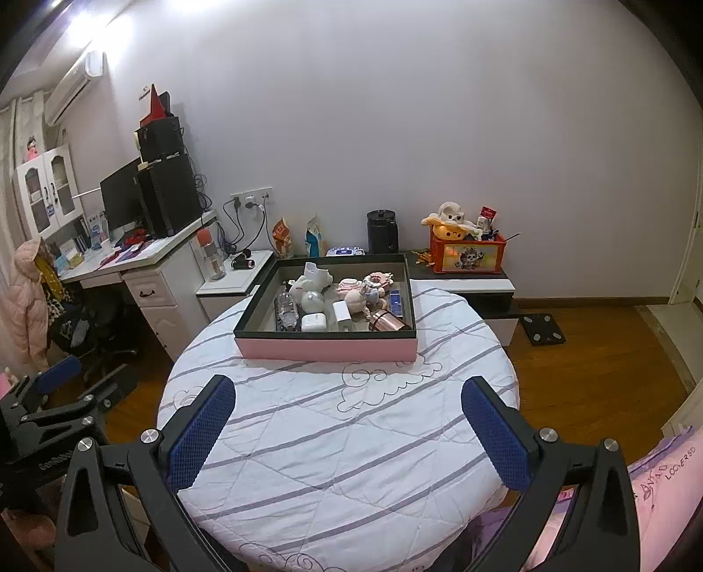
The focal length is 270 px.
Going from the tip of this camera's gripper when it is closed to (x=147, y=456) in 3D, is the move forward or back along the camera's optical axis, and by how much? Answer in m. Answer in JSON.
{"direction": "back", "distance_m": 0.077}

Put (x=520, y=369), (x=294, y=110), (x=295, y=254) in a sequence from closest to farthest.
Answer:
(x=294, y=110)
(x=520, y=369)
(x=295, y=254)

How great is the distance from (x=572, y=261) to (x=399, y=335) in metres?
1.595

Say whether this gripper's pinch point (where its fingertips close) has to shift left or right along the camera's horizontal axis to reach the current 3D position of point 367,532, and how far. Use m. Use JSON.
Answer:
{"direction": "right", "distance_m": 0.020}

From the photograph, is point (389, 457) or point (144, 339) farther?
point (144, 339)

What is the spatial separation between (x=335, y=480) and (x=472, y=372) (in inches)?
9.31

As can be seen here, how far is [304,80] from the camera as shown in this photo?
2.985 ft

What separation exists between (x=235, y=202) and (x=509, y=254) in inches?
59.43

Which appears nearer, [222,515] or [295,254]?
[222,515]

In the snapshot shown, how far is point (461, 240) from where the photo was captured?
3.419ft

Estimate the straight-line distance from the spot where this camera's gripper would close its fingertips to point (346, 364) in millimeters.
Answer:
276

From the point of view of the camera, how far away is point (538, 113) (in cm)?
81.2

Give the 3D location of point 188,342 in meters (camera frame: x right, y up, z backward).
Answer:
(-0.805, -0.210, -1.201)

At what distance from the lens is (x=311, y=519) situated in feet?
0.706

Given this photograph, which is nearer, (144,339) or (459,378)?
(459,378)

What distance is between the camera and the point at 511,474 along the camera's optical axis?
6.1 cm

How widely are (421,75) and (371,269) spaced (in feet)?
3.282

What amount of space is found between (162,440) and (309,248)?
4.094 feet

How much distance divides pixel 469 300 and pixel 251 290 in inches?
38.28

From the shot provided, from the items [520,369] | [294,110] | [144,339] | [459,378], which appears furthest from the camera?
[144,339]

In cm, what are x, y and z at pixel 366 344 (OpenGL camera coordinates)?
(2.7, -6.0, -37.6)

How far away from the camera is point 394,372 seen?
376 millimetres

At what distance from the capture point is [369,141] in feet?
3.497

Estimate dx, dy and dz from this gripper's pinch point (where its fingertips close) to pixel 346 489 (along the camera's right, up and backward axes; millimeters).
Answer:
(-1, -168, -114)

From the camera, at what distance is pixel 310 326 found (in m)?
0.446

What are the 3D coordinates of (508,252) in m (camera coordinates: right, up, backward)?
(0.880, 0.268, -1.273)

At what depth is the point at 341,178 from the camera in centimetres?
118.5
